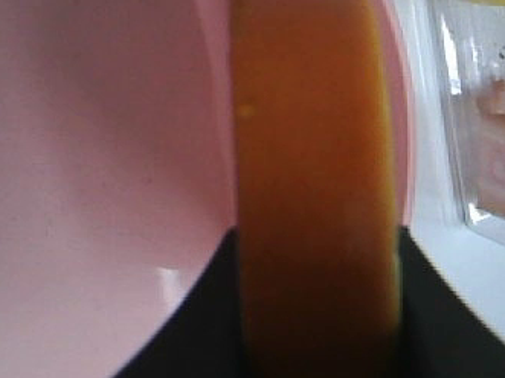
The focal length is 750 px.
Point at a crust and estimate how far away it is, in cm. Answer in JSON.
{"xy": [310, 209], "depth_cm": 7.9}
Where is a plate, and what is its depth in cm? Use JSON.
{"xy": [9, 133], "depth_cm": 18.0}
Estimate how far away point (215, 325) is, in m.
0.087
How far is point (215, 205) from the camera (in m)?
0.218
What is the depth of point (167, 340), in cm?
8.4
